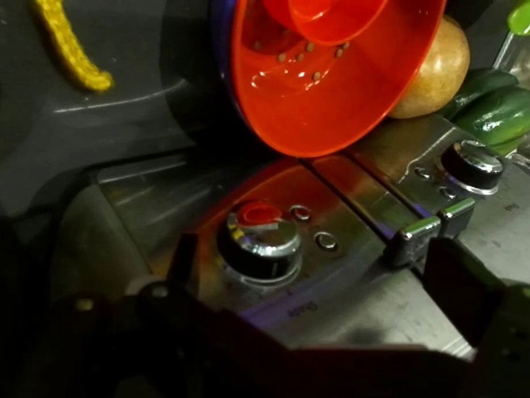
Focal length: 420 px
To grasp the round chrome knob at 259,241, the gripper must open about 34 millimetres.
